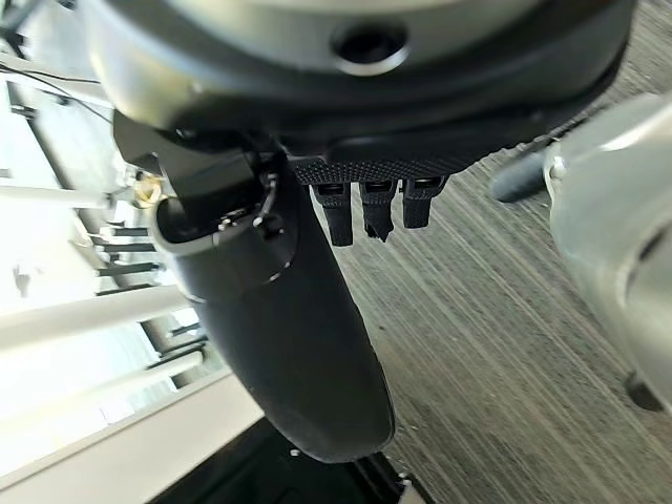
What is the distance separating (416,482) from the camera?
28.17 inches

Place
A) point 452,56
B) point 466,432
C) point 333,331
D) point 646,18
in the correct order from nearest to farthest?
point 452,56, point 333,331, point 646,18, point 466,432

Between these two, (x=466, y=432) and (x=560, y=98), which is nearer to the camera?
(x=560, y=98)

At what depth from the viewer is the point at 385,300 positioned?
2.310 feet

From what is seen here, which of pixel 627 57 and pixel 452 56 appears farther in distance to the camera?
pixel 627 57

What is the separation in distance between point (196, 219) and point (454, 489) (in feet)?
2.76

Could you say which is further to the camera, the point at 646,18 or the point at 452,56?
the point at 646,18

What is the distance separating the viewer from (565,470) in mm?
574

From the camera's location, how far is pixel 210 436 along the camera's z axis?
0.53m

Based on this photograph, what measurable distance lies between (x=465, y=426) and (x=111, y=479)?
613 mm

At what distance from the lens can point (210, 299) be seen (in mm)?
64

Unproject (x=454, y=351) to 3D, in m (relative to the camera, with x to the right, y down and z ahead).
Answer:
(0.244, 0.179, 0.643)

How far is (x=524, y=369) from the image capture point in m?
0.58

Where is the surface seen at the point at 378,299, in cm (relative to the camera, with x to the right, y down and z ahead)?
(10.1, 8.3, 71.3)

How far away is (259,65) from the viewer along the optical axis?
45mm

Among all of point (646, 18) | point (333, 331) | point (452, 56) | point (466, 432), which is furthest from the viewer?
point (466, 432)

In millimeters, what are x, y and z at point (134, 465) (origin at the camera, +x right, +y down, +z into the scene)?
(-278, 284, 444)

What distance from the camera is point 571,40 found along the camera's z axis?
0.04 metres

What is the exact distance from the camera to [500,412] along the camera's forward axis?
61.4 cm

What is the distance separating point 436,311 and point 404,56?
0.65 m

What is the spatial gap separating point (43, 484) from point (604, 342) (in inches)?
32.41

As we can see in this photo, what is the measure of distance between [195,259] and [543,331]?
651 millimetres

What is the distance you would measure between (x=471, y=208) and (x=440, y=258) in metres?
0.11
